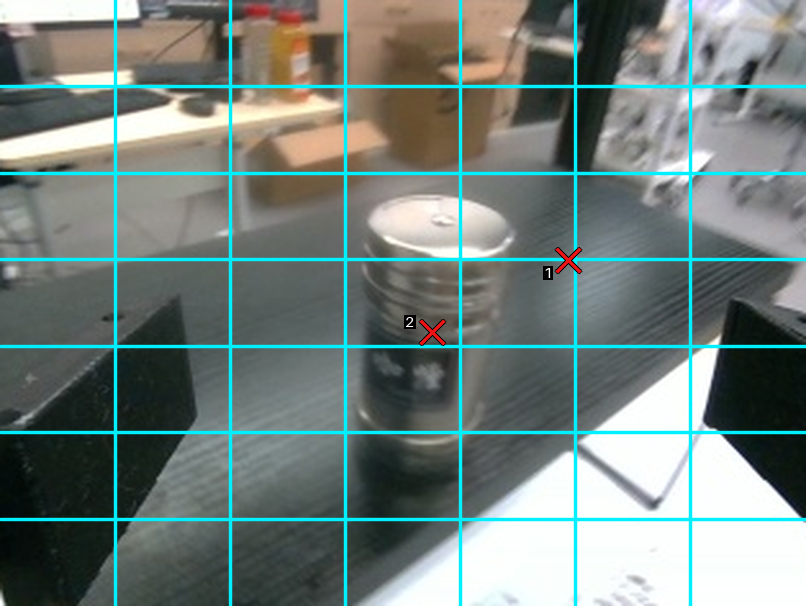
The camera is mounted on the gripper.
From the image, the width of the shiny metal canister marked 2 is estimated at 3.6 cm.
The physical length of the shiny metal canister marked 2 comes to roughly 8.6 cm.
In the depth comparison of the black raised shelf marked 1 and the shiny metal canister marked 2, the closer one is the shiny metal canister.
